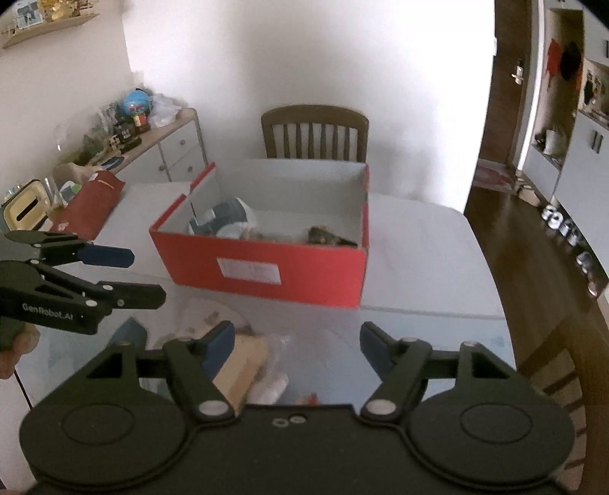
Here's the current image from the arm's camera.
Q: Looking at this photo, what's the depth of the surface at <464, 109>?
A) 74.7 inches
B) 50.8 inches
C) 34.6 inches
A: C
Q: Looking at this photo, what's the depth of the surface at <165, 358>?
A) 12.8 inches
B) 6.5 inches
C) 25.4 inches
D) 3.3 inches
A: D
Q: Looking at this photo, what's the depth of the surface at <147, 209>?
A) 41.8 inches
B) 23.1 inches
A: B
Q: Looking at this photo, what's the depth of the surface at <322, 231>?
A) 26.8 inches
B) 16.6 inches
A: B
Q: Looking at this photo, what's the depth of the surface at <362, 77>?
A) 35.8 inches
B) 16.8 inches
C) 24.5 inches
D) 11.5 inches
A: A
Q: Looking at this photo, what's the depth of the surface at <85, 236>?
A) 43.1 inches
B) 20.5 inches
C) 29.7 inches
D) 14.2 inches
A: B
